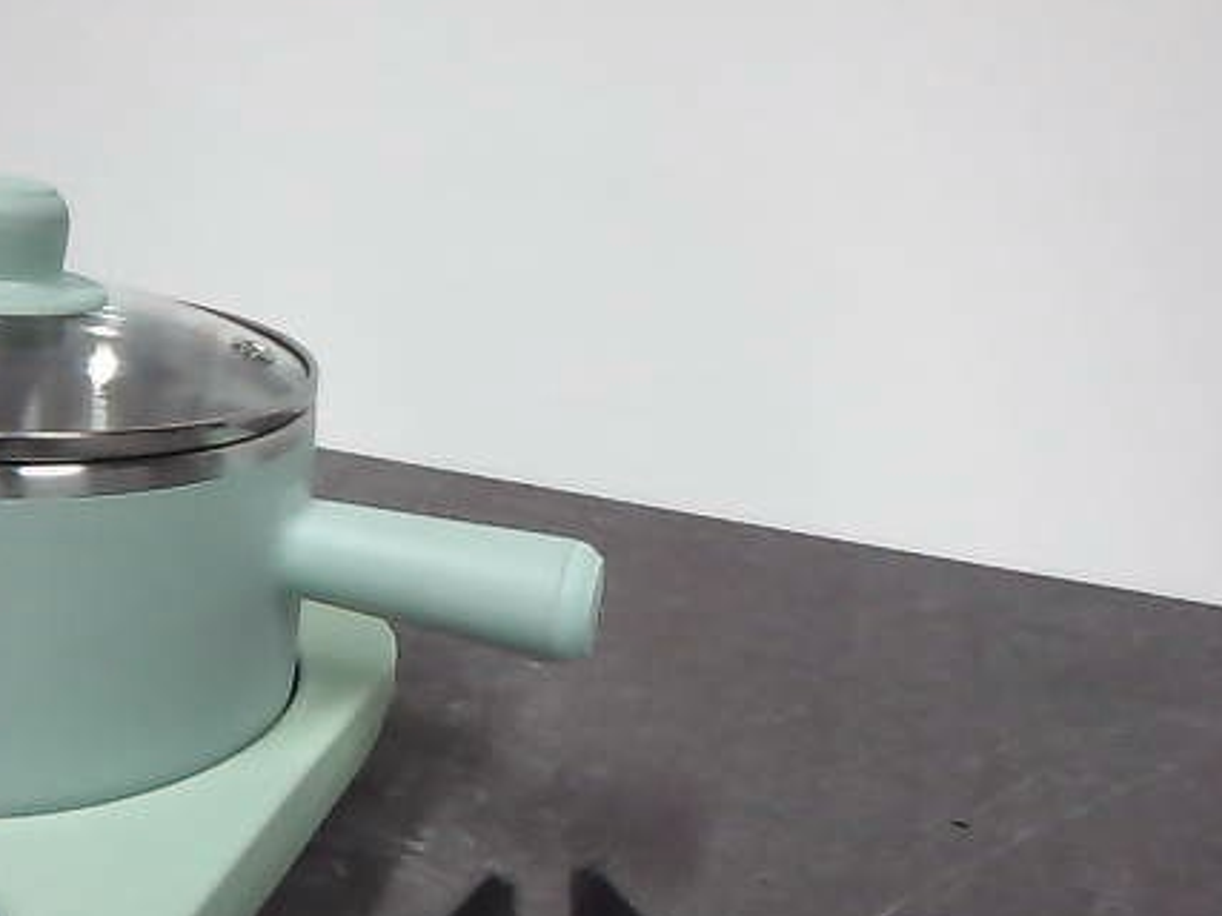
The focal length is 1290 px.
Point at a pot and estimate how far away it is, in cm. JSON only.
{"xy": [4, 539], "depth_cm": 27.7}
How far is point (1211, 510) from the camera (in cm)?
69.0
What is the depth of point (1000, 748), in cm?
51.4
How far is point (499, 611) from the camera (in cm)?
31.8
